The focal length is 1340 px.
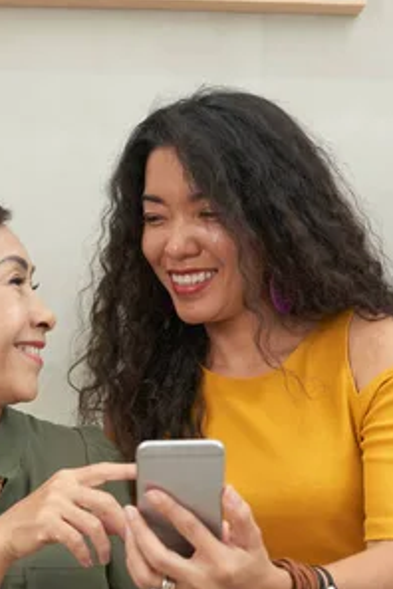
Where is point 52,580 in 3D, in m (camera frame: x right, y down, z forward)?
(-0.17, 0.34, 1.57)

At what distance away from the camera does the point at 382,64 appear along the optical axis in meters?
2.28

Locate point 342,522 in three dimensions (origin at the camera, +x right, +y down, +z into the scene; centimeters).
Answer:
(18, 29, 167)

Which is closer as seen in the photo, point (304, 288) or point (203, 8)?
point (304, 288)

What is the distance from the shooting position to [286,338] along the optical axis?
177 centimetres

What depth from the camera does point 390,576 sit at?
1.53 metres

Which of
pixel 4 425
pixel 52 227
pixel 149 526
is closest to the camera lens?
pixel 149 526

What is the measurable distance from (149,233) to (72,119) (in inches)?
19.8

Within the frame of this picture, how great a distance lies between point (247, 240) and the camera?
1.73 metres

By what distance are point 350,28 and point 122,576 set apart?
1079 mm

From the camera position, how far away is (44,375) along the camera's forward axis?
7.23 feet

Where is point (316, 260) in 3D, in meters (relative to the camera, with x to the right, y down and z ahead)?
(0.15, -0.04, 1.72)

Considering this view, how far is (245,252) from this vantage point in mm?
1734

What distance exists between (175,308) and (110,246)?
169 millimetres

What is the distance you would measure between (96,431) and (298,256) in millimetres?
353

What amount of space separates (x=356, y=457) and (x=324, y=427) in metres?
0.05

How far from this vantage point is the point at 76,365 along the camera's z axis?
2.08m

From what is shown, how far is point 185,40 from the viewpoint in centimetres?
224

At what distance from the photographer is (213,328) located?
1816 mm

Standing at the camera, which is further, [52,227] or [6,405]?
[52,227]

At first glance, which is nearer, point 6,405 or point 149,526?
point 149,526

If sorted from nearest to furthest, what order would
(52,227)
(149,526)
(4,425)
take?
(149,526) → (4,425) → (52,227)

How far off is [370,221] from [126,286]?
534 mm
